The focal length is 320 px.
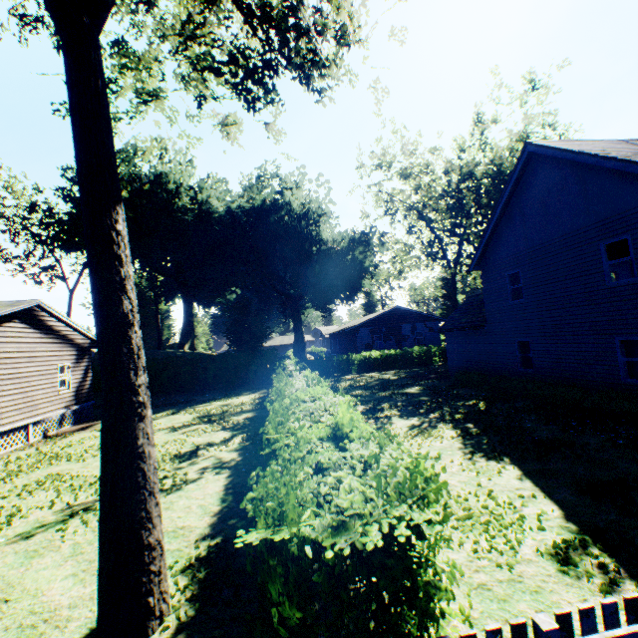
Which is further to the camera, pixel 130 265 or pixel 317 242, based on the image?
pixel 317 242

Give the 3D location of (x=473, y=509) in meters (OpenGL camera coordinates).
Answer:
(2.89, -3.59, -6.00)

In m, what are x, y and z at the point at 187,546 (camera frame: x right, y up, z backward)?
(-2.35, -4.09, -5.73)

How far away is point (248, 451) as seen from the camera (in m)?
10.7

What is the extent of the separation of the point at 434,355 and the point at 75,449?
2919cm

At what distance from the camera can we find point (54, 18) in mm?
4570

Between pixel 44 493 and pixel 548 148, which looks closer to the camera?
pixel 44 493

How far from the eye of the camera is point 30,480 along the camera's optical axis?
9.84 metres

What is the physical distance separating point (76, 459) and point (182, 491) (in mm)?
6410

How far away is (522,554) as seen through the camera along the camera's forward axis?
4750mm

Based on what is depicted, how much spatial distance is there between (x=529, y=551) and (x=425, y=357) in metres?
28.4

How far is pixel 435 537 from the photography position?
236cm

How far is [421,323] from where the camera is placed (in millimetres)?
38031

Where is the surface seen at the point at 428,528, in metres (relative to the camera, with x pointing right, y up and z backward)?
(0.64, -1.23, -1.87)

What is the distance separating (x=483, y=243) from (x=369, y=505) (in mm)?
18559

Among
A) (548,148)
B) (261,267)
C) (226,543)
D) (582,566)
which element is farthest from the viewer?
(261,267)

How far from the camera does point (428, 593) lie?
7.12ft

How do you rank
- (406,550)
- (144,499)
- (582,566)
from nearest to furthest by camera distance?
(406,550) → (144,499) → (582,566)

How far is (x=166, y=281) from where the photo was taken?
5141 centimetres

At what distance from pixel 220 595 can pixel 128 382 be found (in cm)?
329

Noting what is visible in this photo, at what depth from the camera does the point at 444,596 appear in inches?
90.8

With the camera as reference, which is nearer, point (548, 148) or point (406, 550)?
point (406, 550)

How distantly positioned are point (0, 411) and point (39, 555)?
1124 cm
